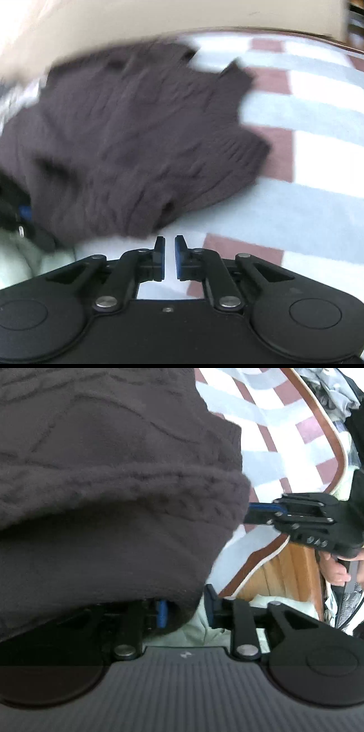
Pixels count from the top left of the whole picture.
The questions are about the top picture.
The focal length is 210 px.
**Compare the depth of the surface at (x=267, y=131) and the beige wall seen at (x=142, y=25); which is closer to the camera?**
The surface at (x=267, y=131)

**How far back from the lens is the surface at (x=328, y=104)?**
22.3 centimeters

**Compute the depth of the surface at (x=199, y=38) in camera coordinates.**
40.3 centimeters

